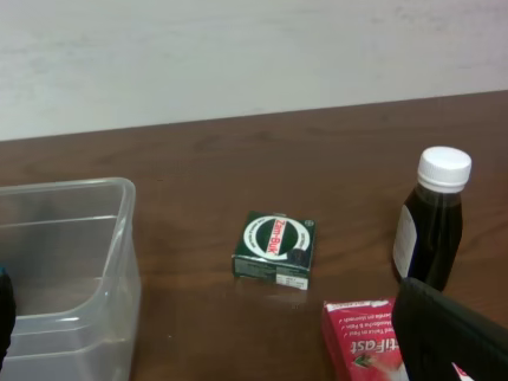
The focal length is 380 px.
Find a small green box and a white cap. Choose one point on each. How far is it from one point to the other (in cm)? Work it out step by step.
Small green box: pixel (273, 252), depth ≈ 31.1 cm
White cap: pixel (444, 168), depth ≈ 24.7 cm
Offset across the image ≈ 12.1 cm
Depth offset = 31.1 - 24.7 = 6.4 cm
Total distance = √(offset across the image² + depth offset²) = √(12.1² + 6.4²) = 13.7 cm
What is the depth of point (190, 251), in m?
0.36
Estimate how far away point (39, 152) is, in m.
0.57
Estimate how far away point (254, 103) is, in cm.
60.2
